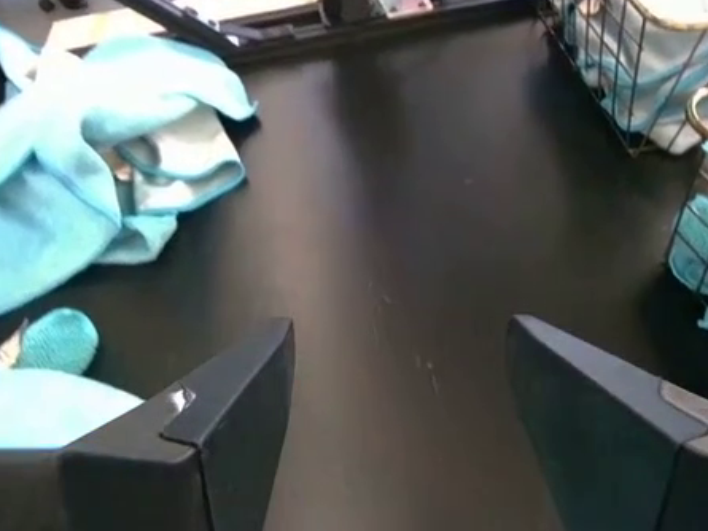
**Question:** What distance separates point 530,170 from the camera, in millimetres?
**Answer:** About 406 mm.

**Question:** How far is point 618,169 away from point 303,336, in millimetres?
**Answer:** About 274 mm.

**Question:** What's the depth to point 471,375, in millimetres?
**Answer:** About 307 mm.

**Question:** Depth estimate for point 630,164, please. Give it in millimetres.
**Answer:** About 398 mm.

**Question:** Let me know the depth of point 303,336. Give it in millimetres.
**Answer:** About 336 mm.

